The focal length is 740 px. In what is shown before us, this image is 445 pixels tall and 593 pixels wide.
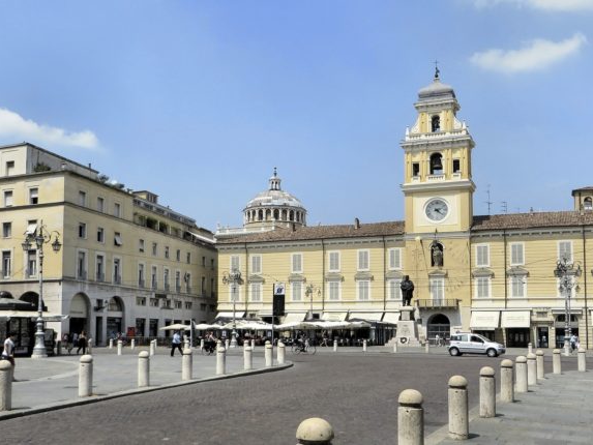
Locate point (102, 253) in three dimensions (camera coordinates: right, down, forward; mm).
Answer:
(-14734, 2329, 56983)

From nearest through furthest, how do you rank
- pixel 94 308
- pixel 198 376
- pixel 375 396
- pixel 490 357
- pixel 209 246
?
pixel 375 396 → pixel 198 376 → pixel 490 357 → pixel 94 308 → pixel 209 246

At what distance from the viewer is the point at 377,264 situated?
63.5 meters

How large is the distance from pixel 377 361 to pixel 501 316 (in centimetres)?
2882

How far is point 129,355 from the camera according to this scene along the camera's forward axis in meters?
37.4

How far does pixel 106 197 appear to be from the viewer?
58.1m

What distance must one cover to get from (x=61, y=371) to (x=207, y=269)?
50.7 m

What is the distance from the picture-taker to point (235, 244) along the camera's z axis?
69081 mm

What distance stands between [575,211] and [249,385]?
47566mm

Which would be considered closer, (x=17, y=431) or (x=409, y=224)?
(x=17, y=431)

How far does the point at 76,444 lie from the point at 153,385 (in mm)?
8516

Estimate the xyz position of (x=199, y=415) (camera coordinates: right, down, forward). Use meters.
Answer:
(-1.66, 3.30, 12.69)

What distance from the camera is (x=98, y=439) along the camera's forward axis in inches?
405

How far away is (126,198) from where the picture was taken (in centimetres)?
6120

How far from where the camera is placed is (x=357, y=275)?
6401 centimetres

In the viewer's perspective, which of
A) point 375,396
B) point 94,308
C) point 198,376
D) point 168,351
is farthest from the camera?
point 94,308

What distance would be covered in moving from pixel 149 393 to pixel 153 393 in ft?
0.32

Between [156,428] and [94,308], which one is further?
[94,308]

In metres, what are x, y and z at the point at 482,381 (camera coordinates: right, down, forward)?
(3.05, 2.60, 11.95)

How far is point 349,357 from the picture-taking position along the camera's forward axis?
119 ft

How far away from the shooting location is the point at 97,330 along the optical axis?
184ft

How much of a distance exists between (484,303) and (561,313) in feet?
19.5

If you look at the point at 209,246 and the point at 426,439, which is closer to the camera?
the point at 426,439
